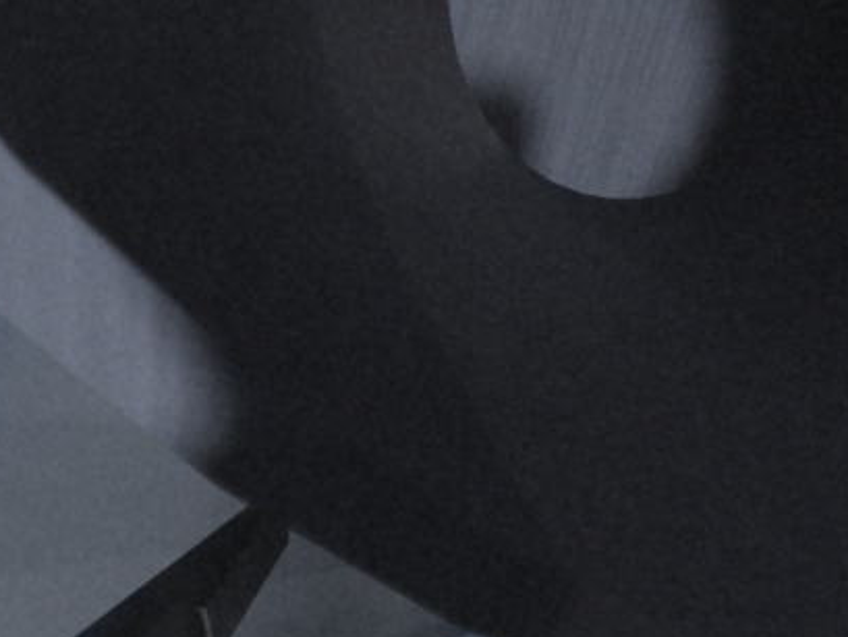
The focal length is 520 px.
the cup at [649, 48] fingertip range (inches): 3.4
